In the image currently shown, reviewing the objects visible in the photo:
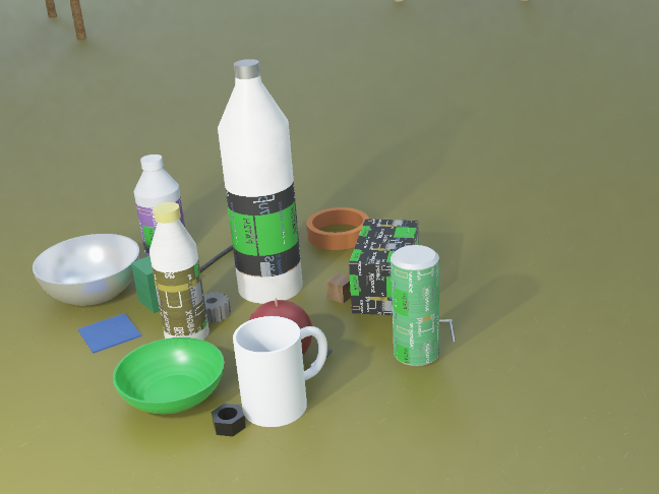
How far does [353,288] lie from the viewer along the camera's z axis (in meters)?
1.09

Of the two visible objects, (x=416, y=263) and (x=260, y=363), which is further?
(x=416, y=263)

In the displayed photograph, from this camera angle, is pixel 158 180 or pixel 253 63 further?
pixel 158 180

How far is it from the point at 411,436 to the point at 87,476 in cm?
33.0

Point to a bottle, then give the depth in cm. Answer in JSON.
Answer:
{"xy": [177, 276], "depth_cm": 101.6}

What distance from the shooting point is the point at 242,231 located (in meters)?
1.10

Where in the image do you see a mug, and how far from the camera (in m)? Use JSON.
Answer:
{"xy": [274, 371], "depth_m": 0.884}

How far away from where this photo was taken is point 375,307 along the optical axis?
43.07 inches

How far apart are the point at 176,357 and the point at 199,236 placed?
34.9 cm

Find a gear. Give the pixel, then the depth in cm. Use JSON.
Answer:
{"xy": [217, 306], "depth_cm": 110.2}

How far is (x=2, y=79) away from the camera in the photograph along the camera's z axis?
219.0 centimetres

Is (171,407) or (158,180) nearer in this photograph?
(171,407)

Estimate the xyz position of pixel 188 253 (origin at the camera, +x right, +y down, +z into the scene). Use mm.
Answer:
(-166, 8, 1013)

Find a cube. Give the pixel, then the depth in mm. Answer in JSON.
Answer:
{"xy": [339, 288], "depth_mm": 1121}

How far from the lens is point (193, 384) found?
38.75 inches

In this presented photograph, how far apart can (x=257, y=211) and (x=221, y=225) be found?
29.2 centimetres

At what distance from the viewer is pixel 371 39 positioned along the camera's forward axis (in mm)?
2300

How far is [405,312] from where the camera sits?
37.90 inches

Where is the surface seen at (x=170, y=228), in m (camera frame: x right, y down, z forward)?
(-0.185, -0.022, 1.002)

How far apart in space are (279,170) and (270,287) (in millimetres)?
161

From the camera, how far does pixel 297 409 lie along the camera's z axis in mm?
921
